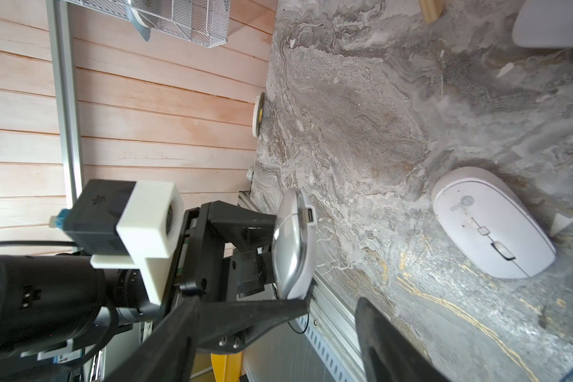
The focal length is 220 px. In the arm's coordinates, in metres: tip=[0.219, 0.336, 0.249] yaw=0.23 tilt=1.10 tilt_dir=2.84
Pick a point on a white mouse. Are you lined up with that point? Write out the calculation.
White mouse: pixel (488, 222)
Going straight down, the gripper lands at: (474, 244)
Error right in the picture ≈ 0.011 m
Error up in the picture ≈ 0.020 m
Picture right, in the arm's axes = (cos(yaw), sin(yaw)) = (cos(0.23), sin(0.23)) = (0.974, 0.228)
Picture up, in the arm's axes = (-sin(yaw), cos(yaw)) = (-0.228, 0.974)
Move = error right × picture right + error up × picture up = 0.011 × (0.974, 0.228) + 0.020 × (-0.228, 0.974) = (0.006, 0.022) m
Goal = tip + move = (0.219, 0.336) + (0.006, 0.022) = (0.225, 0.358) m
Length of the move = √(0.006² + 0.022²) = 0.023 m
Lined up (within 0.02 m)? 0.023 ≥ 0.02, so no
